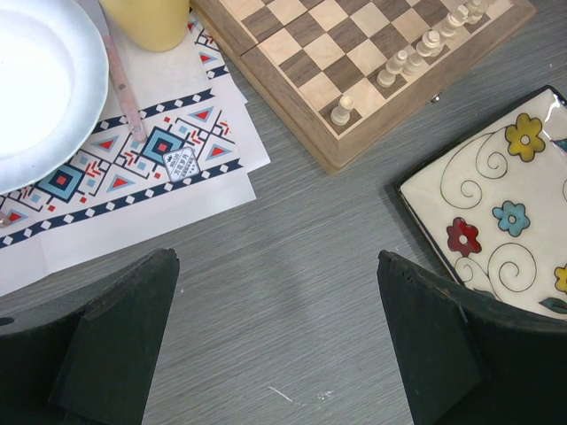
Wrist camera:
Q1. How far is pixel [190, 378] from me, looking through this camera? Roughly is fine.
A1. 12in, roughly.

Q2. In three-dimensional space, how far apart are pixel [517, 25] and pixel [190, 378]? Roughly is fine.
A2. Estimated: 19in.

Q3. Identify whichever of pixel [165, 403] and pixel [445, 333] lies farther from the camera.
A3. Pixel [165, 403] is farther.

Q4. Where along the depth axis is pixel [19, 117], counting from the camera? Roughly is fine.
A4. That's 12in.

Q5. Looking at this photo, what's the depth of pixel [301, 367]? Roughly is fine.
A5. Maybe 12in.

